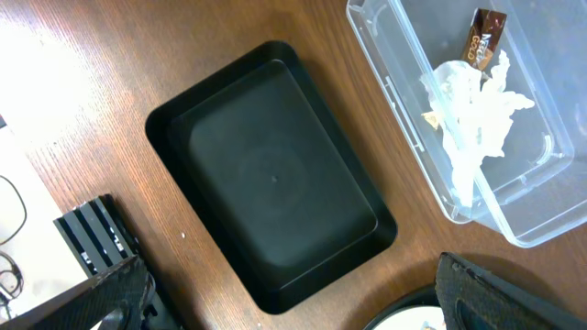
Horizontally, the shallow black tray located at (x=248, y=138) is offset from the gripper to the left.
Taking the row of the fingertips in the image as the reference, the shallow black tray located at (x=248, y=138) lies above it.
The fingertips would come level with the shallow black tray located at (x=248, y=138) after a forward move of 10.7 inches.
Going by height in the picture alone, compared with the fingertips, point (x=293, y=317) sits lower.
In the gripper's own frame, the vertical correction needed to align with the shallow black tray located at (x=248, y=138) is 2.3 inches down.
